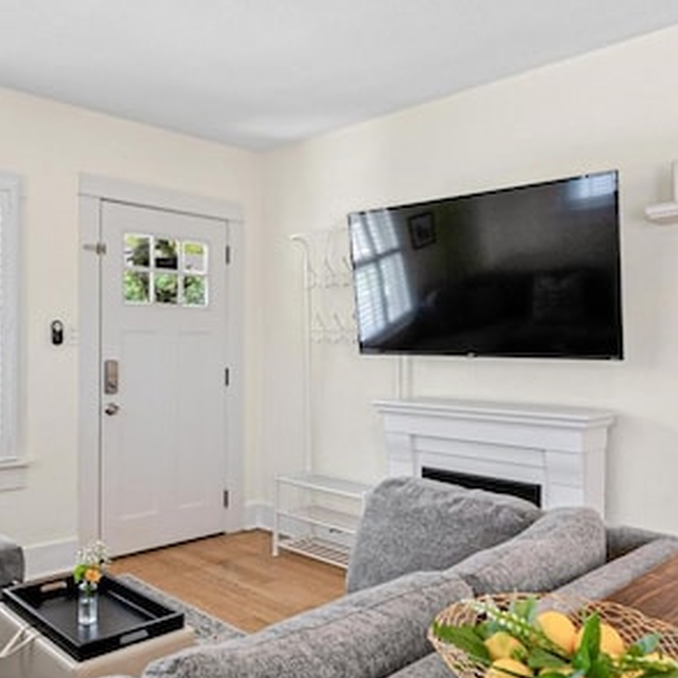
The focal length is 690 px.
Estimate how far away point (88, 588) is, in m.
2.309
